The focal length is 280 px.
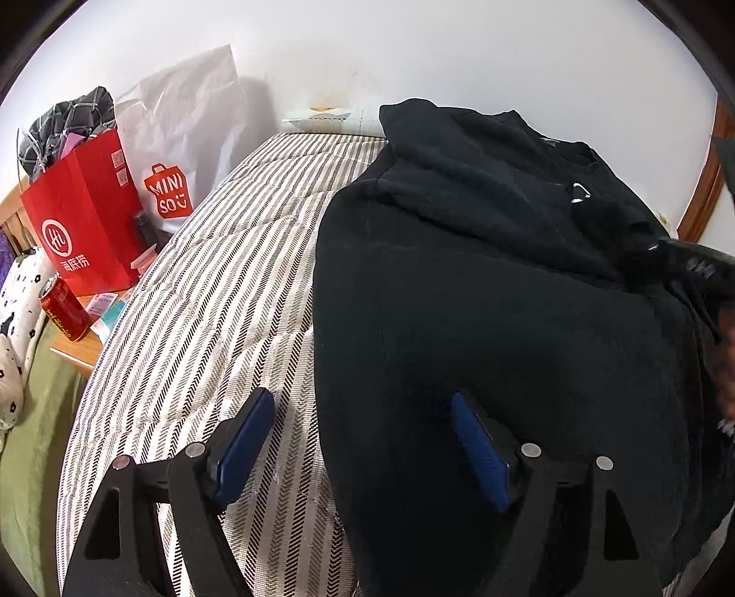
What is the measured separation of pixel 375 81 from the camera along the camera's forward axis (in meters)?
0.313

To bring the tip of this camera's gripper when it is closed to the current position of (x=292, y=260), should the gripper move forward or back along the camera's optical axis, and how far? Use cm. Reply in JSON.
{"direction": "forward", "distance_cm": 4.2}

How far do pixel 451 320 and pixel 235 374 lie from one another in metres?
0.107

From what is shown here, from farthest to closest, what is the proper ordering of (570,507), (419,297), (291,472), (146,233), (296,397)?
(146,233), (419,297), (296,397), (291,472), (570,507)

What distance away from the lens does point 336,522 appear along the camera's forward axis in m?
0.087

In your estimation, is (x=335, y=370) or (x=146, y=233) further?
(x=146, y=233)

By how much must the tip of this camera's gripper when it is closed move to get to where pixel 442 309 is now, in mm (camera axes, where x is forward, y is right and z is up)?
(5, 40, 38)

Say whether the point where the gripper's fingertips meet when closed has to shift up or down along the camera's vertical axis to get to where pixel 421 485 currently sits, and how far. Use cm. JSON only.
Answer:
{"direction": "down", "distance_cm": 2.7}

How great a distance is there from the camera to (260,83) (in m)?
0.314

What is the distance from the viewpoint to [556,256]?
16.4cm

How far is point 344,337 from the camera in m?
0.125

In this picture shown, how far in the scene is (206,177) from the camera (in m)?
0.335

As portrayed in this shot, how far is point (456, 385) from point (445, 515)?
55 mm

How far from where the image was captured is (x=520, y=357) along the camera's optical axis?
4.76 inches

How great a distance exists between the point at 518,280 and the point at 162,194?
48.1cm

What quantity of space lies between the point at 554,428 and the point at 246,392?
0.142 meters

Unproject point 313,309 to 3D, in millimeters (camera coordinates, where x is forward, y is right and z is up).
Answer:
(139, -24, 4)

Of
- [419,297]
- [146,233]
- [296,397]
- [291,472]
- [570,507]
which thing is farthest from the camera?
[146,233]

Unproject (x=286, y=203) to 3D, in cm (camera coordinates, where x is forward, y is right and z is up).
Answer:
(21.7, -6.3, 9.4)

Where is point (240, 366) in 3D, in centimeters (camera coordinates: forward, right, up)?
(12.5, -5.8, -2.4)

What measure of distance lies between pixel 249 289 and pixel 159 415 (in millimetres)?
87

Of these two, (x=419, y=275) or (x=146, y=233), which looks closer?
(x=419, y=275)

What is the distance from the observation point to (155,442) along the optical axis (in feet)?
0.312

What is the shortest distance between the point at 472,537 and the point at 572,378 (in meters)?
0.092

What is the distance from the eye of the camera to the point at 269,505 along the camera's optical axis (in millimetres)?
88

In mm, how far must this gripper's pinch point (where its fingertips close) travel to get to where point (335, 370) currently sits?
22

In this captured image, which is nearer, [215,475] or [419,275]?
[215,475]
